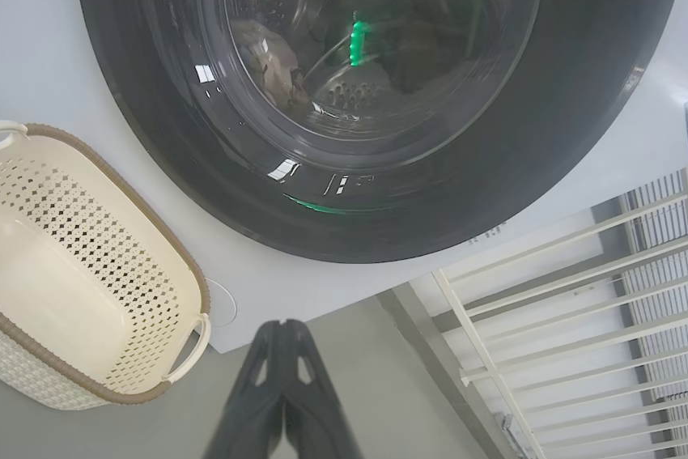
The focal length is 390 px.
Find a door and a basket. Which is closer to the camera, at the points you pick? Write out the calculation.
Door: at (228, 164), depth ≈ 39.0 cm
Basket: at (44, 270), depth ≈ 48.6 cm
Compare the depths: 39.0 < 48.6
Closer to the camera: door
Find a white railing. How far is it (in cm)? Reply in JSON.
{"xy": [585, 342], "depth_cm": 153.9}
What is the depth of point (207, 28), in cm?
36.9
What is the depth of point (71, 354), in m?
0.469
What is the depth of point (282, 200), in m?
0.409
